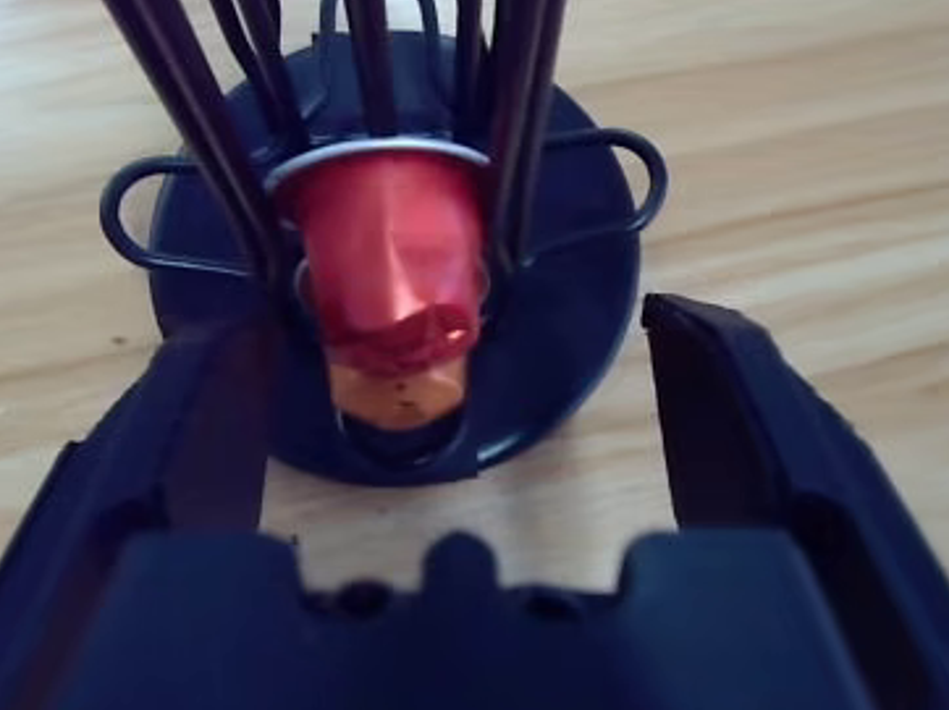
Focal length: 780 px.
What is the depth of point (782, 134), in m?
0.196
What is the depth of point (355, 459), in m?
0.162
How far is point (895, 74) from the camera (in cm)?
20.1
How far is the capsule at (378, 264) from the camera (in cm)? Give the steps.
Actual size ≈ 3.5 cm
Opposite edges: (378, 140), (378, 373)
Apparent size = 373 - 140 = 233 px
Distance from the camera = focal length × actual size / apparent size = 780 × 3.5 / 233 = 11.7 cm
